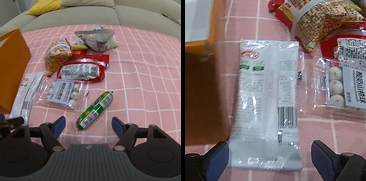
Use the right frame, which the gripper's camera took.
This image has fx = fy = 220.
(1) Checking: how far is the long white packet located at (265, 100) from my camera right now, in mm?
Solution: 193 mm.
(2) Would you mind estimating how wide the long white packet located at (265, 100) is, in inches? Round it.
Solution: 2 in.
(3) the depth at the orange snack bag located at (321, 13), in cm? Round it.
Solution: 22 cm.
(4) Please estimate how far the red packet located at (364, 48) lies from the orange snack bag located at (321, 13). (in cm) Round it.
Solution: 7 cm.
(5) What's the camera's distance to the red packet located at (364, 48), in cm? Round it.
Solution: 23 cm.
